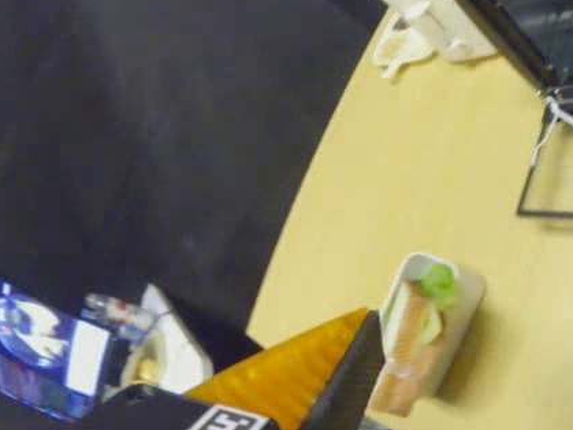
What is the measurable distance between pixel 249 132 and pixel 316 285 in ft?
2.150

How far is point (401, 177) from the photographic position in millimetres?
526

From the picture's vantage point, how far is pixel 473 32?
1.371ft

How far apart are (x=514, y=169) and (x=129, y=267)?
1154mm

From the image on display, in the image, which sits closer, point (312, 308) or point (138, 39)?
point (312, 308)

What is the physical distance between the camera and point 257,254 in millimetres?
1272

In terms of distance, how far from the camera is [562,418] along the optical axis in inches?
9.66

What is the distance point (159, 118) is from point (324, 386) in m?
1.058

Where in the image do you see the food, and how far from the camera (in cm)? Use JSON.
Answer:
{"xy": [420, 326], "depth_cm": 30.5}

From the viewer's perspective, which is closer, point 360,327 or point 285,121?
point 360,327

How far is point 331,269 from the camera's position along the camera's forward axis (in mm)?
546

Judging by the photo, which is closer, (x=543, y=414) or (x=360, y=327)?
(x=360, y=327)

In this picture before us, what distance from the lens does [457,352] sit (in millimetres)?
348

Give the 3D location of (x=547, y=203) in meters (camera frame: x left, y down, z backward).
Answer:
(-0.219, -0.007, -0.326)

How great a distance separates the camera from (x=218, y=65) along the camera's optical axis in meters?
1.008

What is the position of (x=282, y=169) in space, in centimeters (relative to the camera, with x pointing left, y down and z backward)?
(1.1, -13.4, -116.4)

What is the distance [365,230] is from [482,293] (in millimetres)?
199

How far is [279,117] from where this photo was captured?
3.587ft
